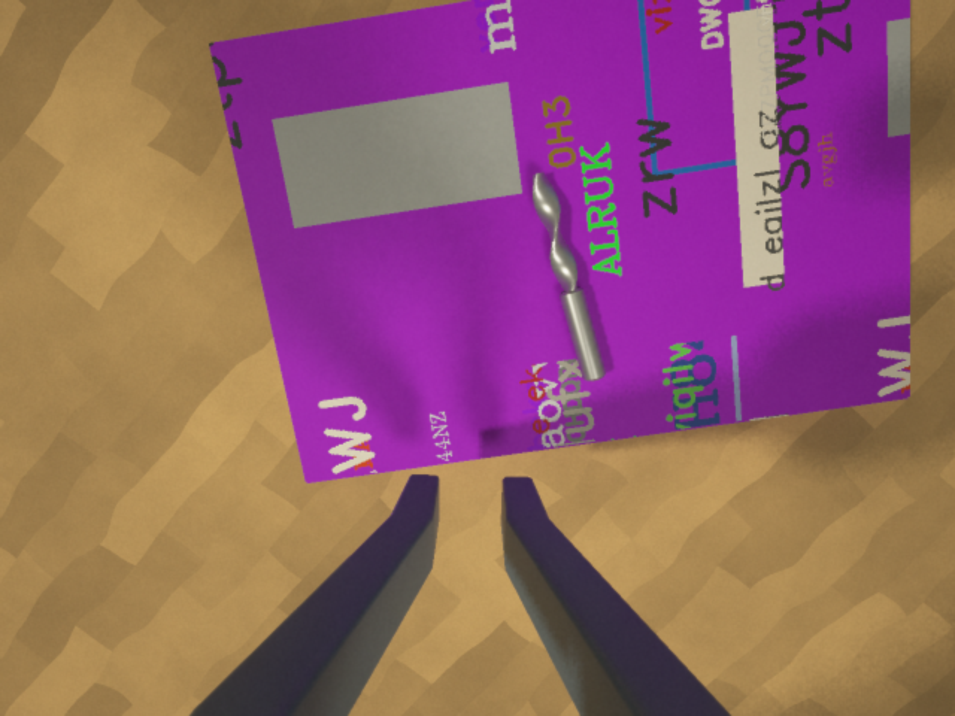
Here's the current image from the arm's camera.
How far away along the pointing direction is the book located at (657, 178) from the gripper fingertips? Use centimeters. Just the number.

3.0

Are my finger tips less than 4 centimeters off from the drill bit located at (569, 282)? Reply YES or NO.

NO

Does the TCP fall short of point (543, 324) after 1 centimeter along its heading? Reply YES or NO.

YES

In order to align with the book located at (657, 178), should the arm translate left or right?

right

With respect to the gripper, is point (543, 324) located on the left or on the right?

right

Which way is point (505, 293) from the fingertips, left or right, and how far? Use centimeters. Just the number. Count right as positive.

1.1

